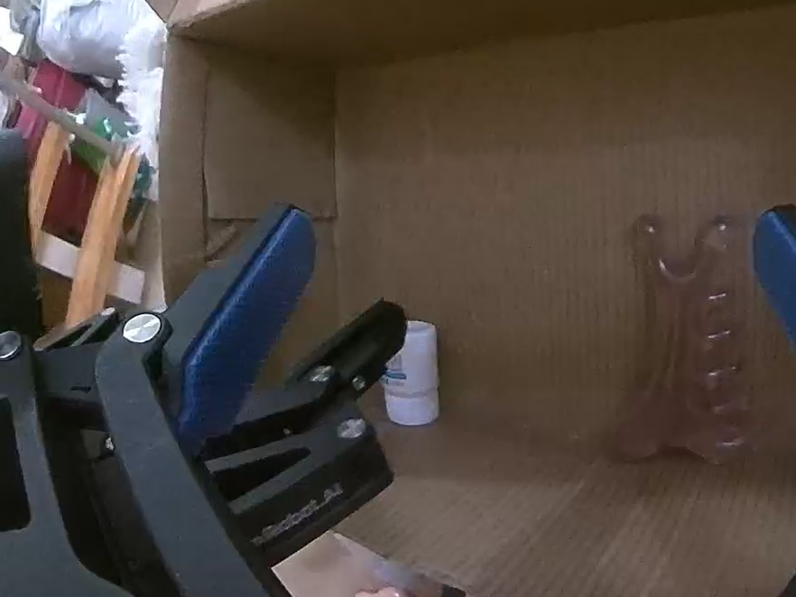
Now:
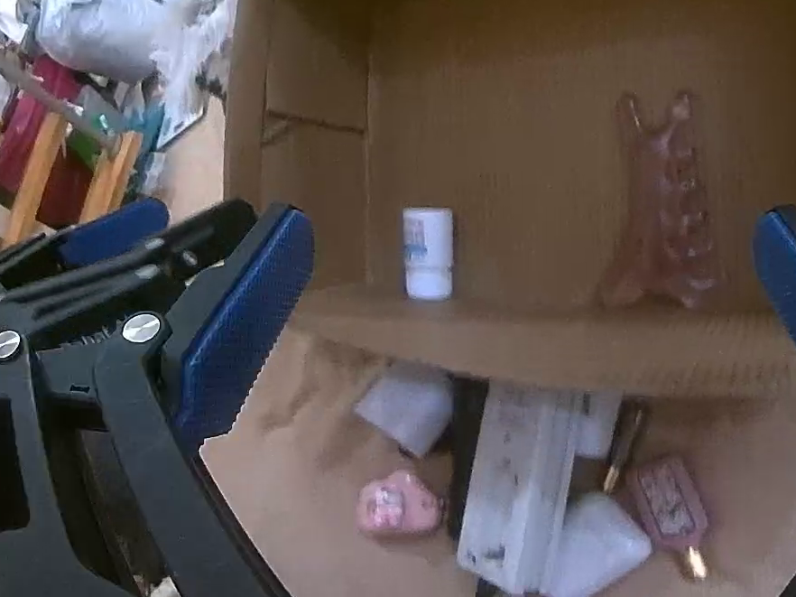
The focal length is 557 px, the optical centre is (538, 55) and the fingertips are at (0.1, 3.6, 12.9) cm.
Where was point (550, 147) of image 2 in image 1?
[550, 267]
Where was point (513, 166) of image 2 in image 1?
[505, 285]
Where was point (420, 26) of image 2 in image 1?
[394, 97]
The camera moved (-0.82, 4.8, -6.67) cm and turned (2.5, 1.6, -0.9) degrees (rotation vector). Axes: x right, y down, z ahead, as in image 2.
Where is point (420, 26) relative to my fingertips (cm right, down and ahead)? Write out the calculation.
Match in image 1: (394, 97)
Lens distortion: small
With the camera's turn undone = (394, 97) rotated by (-2.5, -1.6, 0.9) degrees = (376, 120)
Shift in y = 120 - 26 = 94 px
Pixels from centre = 120 - 55 = 65 px
Depth = (focal length × move down - pixels from centre × move ahead) / shift = (557 × 4.8 - 65 × (-6.67)) / 94 = (2673.6 - (-433.55)) / 94 = 3107.15 / 94 = 33.1 cm
Right of the camera = (x - centre x) × depth / focal length = (420 - 538) × 33.1 / 557 = -7.0 cm
Down from the camera = (y - centre y) × depth / focal length = (26 - 55) × 33.1 / 557 = -1.7 cm
Offset = (right, down, depth) - fingertips = (-7.0, -1.7, 33.1) - (0.1, 3.6, 12.9) = (-7.1, -5.3, 20.2) cm
Is that point where the fingertips would close? no
